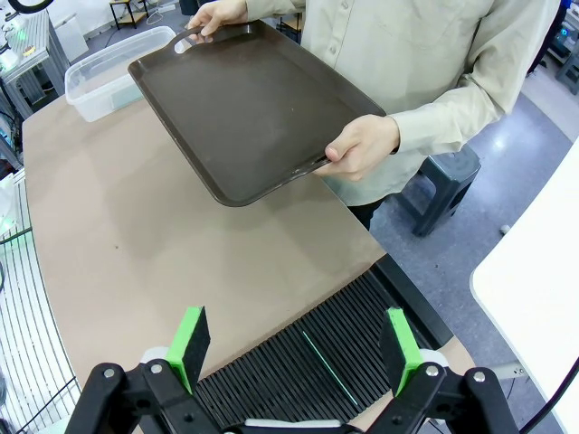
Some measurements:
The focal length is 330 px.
farther from camera: the spot at <261, 251> or the spot at <303, 147>? Reply in plain English. The spot at <261, 251>, I'd say.
What's the depth to the spot at <329, 231>? I need it in cm. Reply in plain English. 58.9 centimeters.
Guess how far the spot at <365, 183> is from the lens. I need it in cm. Reply in plain English. Looks like 68.2 centimeters.
How far off is the spot at <507, 241> from whoever took this picture? I need it in cm. Reply in plain English. Its depth is about 58.7 centimeters.
distance the spot at <365, 183> and the spot at <507, 241>
I need it in cm. Reply in plain English. I'd say 34.2 centimeters.
So how far away from us is the spot at <521, 412> in this picture? I need it in cm. Reply in plain English. It's 107.2 centimeters away.
Tell me the distance between the spot at <329, 231> and the spot at <303, 147>. I need it in cm. Reply in plain English. Close to 19.2 centimeters.
20 centimeters — is the spot at <501, 105> closer than that to the camera? No.
